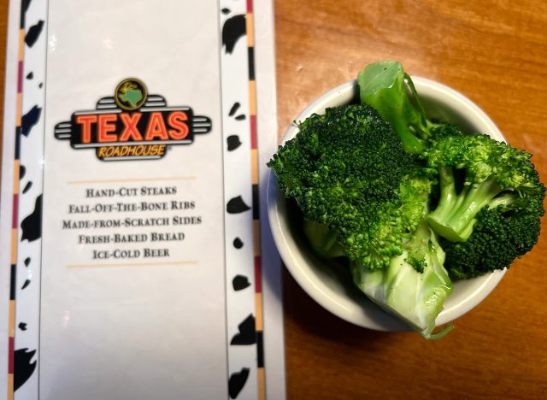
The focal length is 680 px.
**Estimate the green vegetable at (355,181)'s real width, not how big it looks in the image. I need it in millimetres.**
60 millimetres

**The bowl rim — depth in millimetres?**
275 millimetres

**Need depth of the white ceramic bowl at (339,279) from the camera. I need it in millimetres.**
291 millimetres

